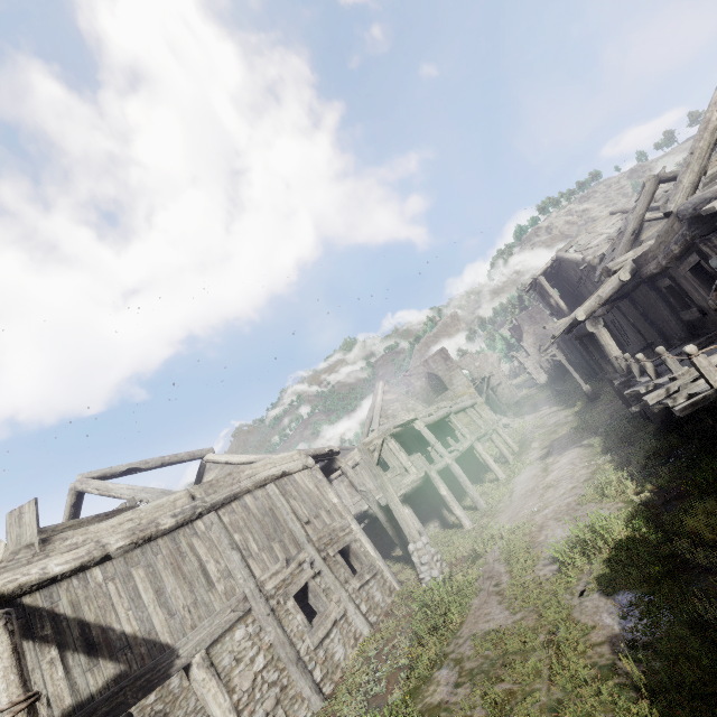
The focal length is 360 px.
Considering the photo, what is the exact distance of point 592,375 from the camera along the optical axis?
35.5 m

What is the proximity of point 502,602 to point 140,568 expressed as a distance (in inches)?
297

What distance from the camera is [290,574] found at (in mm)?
9867

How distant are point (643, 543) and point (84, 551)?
10432mm

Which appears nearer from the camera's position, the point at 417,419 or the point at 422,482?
the point at 422,482

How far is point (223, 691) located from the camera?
6969 millimetres

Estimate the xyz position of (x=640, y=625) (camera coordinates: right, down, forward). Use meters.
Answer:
(3.76, 3.57, 4.79)

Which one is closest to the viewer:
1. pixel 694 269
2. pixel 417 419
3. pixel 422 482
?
pixel 694 269

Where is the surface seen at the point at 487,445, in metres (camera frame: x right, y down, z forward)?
(13.08, 8.78, 36.25)

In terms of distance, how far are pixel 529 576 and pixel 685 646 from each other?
12.6 feet

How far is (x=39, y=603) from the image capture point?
6.13 meters

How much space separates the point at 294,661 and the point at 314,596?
1796mm

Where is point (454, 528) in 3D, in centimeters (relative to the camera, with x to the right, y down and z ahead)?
(421, 746, 1576)

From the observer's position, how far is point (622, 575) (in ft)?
19.0

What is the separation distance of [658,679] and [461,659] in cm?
348

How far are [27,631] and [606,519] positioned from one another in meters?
10.8

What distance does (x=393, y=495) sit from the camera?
1202 centimetres

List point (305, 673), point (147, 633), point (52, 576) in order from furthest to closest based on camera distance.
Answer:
1. point (305, 673)
2. point (147, 633)
3. point (52, 576)

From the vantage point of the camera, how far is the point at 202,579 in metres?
8.16

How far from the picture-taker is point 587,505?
940 cm

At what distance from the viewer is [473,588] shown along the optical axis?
846 centimetres

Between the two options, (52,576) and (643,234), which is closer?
(52,576)

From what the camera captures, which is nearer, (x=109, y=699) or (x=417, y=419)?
(x=109, y=699)
